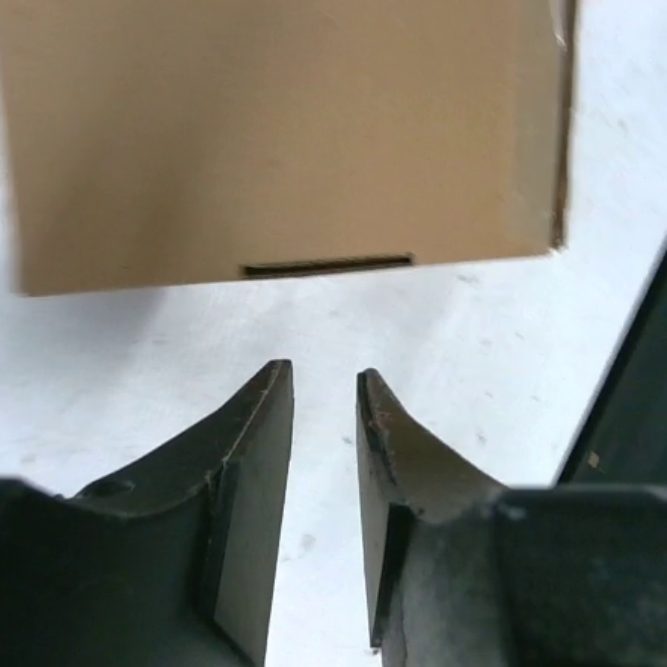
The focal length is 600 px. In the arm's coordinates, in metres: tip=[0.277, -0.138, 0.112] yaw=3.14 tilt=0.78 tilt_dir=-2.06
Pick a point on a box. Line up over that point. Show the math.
Box: pixel (236, 109)
Where the gripper would land: (226, 302)
Error right in the image ~ -0.010 m
Error up in the image ~ 0.068 m
Image right, in the arm's axes = (cos(yaw), sin(yaw)) = (cos(3.14), sin(3.14)) = (-1.000, 0.002)
Image up, in the arm's axes = (-sin(yaw), cos(yaw)) = (-0.002, -1.000)
Move = error right * image right + error up * image up = -0.010 * (-1.000, 0.002) + 0.068 * (-0.002, -1.000) = (0.010, -0.068) m
New position = tip + move = (0.277, -0.138) + (0.010, -0.068) = (0.287, -0.206) m
Distance to move = sqrt(0.010**2 + (-0.068)**2) = 0.069 m
Lined up before the move (within 0.02 m)? 0.069 >= 0.02, so no
